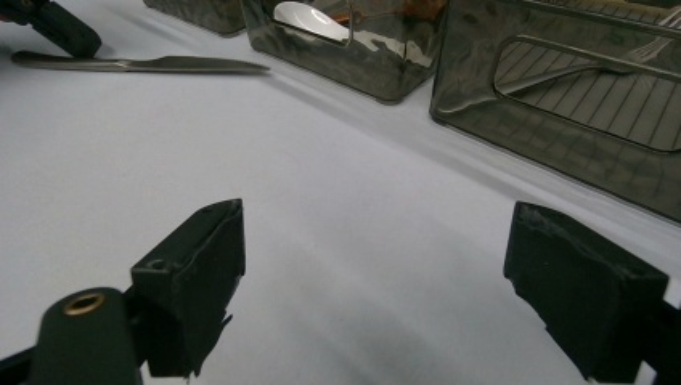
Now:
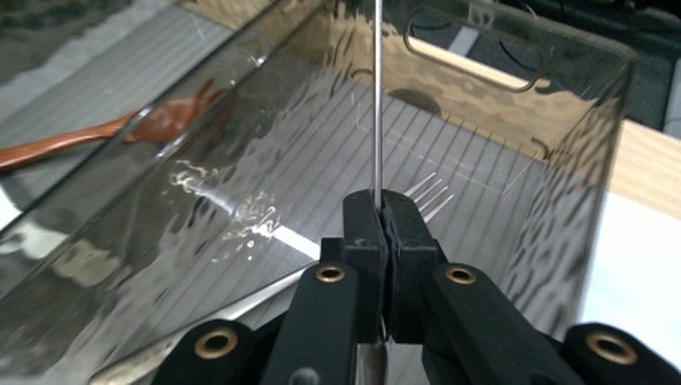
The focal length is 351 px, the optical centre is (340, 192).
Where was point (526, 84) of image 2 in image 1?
out of view
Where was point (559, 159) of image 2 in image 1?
out of view
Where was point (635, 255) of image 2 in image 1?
out of view
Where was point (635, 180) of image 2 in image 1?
out of view
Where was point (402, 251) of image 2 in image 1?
on the gripper
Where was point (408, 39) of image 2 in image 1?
out of view
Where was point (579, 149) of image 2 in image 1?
out of view
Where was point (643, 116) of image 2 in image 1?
out of view
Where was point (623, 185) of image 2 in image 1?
out of view
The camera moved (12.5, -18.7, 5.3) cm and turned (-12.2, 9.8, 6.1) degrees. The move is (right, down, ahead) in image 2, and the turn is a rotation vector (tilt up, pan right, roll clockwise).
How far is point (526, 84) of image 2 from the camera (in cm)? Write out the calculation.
Same point in image 1: out of view, so can't triangulate
Depth by eye: about 20.8 cm
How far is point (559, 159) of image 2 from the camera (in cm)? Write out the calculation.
Same point in image 1: out of view, so can't triangulate
Depth by eye: about 20.3 cm
